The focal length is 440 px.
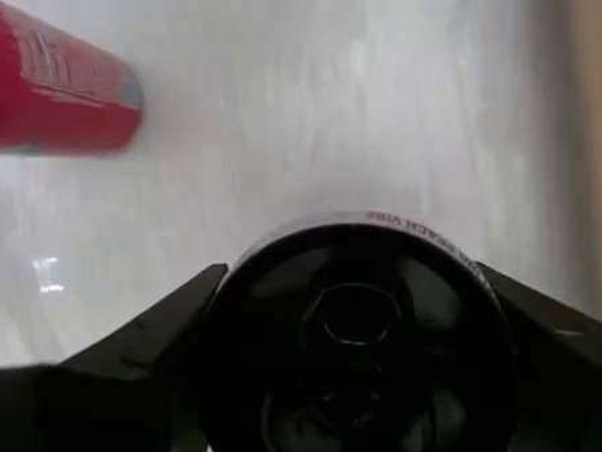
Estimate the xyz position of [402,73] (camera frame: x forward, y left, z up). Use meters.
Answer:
(0.248, -0.059, 0.088)

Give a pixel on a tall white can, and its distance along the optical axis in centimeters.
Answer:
(361, 348), 7.7 centimeters

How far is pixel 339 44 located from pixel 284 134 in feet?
0.199

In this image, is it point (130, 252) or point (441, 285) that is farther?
point (130, 252)

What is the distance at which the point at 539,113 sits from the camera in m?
0.241

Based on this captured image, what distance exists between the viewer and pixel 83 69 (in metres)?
0.211

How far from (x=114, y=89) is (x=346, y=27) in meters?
0.135

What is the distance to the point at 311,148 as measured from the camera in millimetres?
258

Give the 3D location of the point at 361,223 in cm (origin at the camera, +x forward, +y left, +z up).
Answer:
(7.4, -1.0, 0.0)

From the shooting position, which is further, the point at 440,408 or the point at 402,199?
the point at 402,199

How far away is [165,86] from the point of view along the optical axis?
10.41 inches

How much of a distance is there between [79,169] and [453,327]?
267 mm

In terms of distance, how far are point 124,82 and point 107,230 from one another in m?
0.093

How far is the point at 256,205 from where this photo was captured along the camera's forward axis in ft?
0.872

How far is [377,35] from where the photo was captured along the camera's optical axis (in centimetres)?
24.7

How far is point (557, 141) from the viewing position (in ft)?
0.794

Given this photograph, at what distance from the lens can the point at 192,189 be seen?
0.884ft
